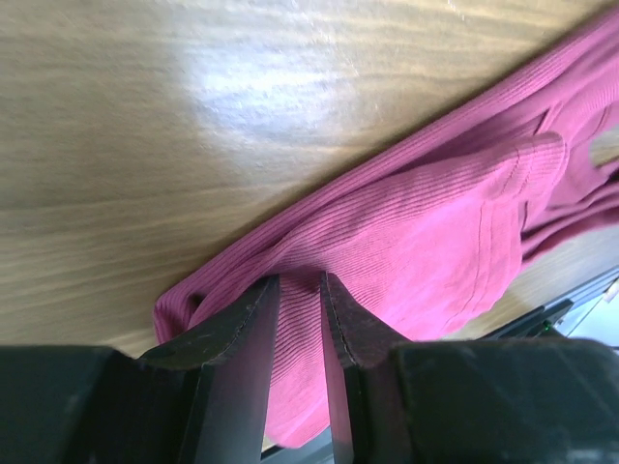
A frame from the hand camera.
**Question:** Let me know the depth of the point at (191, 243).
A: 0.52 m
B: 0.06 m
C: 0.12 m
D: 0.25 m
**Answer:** C: 0.12 m

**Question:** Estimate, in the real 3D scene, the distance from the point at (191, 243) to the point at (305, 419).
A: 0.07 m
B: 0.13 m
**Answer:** B: 0.13 m

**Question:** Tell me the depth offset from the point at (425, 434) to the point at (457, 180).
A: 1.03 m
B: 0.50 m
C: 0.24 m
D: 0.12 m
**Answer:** D: 0.12 m

